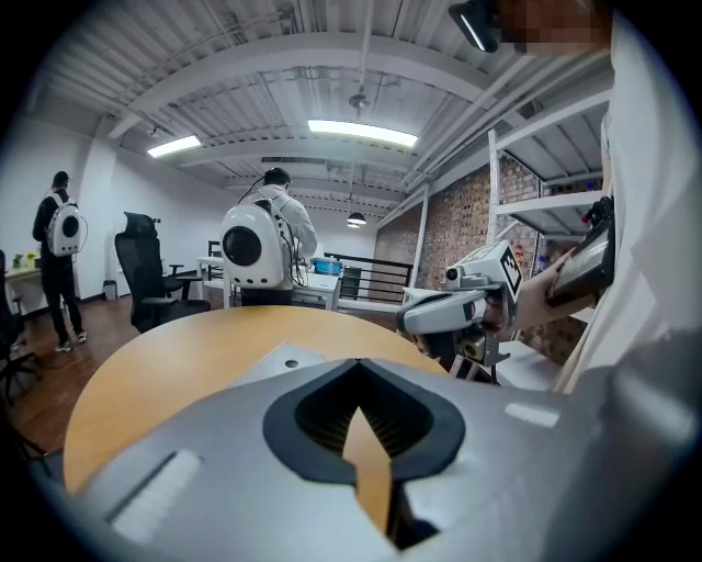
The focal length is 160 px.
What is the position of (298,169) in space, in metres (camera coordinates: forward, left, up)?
(2.829, 1.103, 2.181)

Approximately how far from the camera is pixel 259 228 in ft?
2.051

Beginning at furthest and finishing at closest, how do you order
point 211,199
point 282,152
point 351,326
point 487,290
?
point 211,199
point 282,152
point 351,326
point 487,290

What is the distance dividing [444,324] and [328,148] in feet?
9.535

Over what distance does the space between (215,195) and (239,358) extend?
505.7 centimetres

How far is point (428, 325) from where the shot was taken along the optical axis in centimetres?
15.2

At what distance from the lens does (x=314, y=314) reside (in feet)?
2.377

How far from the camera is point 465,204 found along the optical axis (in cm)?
153.9

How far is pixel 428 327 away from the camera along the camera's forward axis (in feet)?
0.498

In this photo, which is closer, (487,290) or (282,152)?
(487,290)

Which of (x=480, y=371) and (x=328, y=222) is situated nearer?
(x=480, y=371)

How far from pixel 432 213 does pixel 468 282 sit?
2487mm

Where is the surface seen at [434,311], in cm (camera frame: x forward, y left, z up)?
(15.1, -7.8, -3.1)

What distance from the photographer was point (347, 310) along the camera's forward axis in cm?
291.0

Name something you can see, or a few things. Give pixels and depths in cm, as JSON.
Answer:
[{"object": "box", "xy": [287, 361], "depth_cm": 31.9}]

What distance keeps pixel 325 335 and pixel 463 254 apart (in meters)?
1.676

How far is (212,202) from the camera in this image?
3.246m

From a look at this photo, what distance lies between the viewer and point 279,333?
0.500 m
